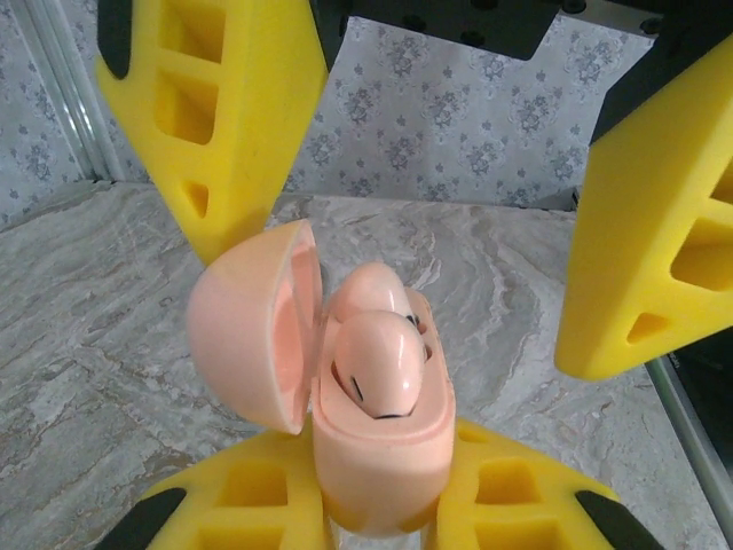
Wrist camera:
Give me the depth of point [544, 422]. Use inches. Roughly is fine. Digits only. 13
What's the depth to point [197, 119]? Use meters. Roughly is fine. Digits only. 0.08
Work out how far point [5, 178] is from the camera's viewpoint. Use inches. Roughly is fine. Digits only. 22
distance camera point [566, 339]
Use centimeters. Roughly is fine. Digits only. 9
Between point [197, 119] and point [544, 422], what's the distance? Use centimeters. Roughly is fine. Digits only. 32
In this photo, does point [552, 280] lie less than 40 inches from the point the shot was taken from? yes
